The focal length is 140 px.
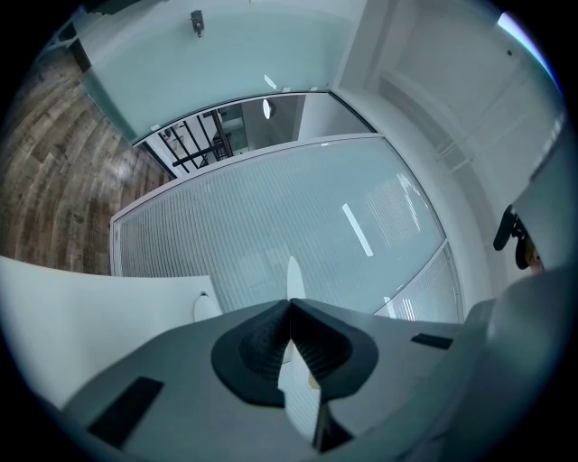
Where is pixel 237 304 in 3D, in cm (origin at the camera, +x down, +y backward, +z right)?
(33.8, -53.6, -22.3)

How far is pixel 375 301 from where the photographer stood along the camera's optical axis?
0.591 meters

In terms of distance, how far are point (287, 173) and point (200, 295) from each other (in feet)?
2.351

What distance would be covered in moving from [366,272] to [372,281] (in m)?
0.068

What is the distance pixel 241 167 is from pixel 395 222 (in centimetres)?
100.9

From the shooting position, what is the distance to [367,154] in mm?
885

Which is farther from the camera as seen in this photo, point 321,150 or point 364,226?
point 321,150

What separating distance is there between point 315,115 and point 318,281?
2.280 m

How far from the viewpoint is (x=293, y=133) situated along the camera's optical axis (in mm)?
2237

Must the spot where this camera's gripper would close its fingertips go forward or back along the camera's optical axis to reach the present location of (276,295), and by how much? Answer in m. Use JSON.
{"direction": "forward", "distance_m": 0.455}

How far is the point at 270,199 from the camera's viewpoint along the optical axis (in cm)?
69.1

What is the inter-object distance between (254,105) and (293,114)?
170.1 cm

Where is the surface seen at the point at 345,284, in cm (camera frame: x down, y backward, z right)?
(27.5, -60.5, 28.2)

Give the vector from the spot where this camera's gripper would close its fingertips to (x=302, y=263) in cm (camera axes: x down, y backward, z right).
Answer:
(11.1, -50.5, 5.9)

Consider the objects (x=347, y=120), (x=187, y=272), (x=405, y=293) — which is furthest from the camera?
(x=347, y=120)

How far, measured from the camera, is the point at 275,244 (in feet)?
2.066

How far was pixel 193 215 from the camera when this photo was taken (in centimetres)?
62.8

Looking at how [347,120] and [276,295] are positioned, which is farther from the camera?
[347,120]

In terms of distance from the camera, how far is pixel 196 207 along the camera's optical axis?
64.2 centimetres

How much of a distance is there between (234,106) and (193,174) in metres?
3.990

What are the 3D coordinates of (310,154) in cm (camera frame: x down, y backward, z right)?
(-47.8, -80.9, 14.6)

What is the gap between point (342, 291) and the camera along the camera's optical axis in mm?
595

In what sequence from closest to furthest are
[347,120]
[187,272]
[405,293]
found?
[187,272], [405,293], [347,120]

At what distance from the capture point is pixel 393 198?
79.0 cm

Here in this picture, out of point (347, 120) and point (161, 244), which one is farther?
point (347, 120)

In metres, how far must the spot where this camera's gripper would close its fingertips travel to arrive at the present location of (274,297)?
0.521

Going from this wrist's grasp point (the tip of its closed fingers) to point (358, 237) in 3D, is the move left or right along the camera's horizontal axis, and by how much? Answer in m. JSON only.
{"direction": "right", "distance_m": 0.375}
